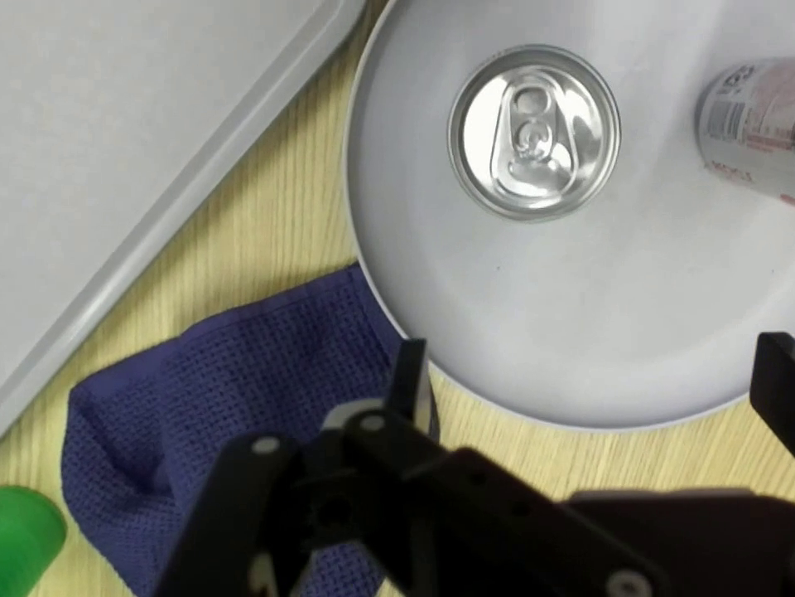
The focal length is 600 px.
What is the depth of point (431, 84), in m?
0.286
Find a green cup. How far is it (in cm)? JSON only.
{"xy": [3, 542], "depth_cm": 33.5}
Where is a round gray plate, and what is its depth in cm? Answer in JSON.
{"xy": [605, 324], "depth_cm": 32.4}
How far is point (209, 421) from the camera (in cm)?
28.8
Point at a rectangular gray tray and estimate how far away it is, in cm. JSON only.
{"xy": [108, 125], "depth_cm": 29.6}
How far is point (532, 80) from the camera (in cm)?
18.8
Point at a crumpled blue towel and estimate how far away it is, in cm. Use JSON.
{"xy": [239, 381], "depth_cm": 29.0}
